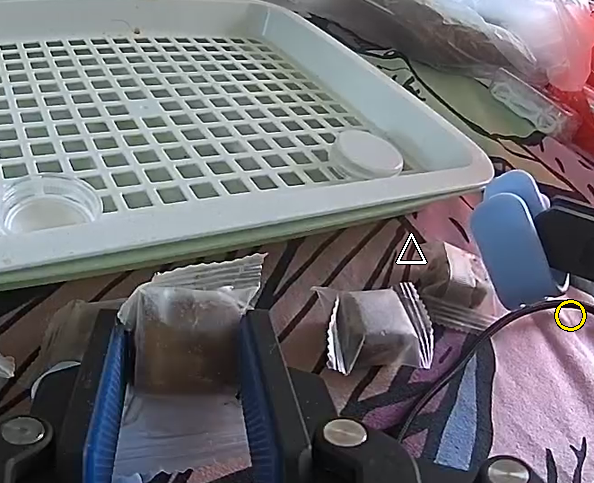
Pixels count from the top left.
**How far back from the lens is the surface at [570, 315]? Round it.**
26 centimetres

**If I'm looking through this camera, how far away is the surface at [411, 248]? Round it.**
27 centimetres

